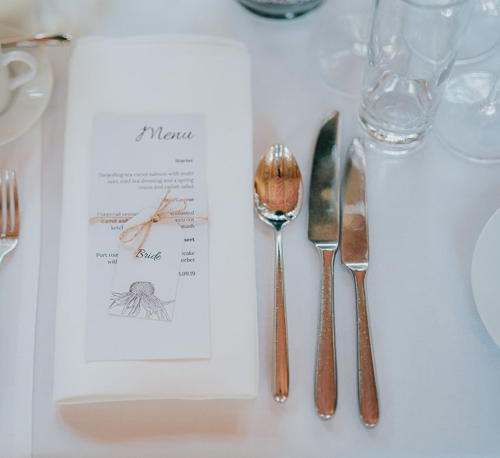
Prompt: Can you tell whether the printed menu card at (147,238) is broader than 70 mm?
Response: Yes.

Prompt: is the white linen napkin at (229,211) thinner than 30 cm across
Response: Yes.

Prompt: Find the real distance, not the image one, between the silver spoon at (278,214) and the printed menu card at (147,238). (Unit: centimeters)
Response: 10.6 cm

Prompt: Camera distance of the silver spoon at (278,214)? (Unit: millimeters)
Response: I'd estimate 677 mm.

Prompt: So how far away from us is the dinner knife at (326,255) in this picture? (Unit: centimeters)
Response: Estimated at 65.9 cm.

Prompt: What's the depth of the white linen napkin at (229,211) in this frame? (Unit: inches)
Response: Estimated at 26.4 in.

